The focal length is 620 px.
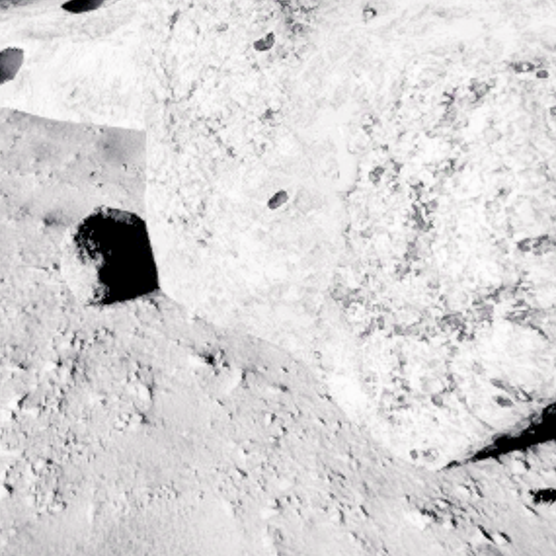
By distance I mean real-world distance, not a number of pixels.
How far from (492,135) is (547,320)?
720 mm

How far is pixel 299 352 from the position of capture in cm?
367

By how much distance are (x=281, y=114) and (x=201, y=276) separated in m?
1.17

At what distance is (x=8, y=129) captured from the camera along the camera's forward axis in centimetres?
683

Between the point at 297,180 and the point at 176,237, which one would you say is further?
the point at 176,237

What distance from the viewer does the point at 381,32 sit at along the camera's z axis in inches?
114

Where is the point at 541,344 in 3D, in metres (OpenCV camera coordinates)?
(0.95, 0.21, 2.61)

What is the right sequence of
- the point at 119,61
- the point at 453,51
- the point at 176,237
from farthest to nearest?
the point at 119,61 → the point at 176,237 → the point at 453,51

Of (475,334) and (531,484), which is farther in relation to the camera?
(531,484)

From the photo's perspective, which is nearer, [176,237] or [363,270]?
[363,270]

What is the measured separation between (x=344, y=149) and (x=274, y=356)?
1.31 meters

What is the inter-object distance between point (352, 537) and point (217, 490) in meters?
0.62

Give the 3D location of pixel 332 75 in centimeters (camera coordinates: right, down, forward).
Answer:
(26, -98, 296)

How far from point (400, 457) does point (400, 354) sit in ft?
1.58

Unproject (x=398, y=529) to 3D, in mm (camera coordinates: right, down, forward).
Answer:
(465, 1000, 2952)

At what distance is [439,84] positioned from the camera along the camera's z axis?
8.86 feet

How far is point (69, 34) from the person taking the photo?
285 inches

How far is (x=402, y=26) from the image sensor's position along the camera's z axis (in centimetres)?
288

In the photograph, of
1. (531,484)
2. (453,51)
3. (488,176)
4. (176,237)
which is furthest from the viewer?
(176,237)

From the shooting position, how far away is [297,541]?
2938 millimetres

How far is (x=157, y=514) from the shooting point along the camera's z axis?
3.07m

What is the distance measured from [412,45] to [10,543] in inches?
116

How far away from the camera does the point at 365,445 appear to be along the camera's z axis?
3.25 metres
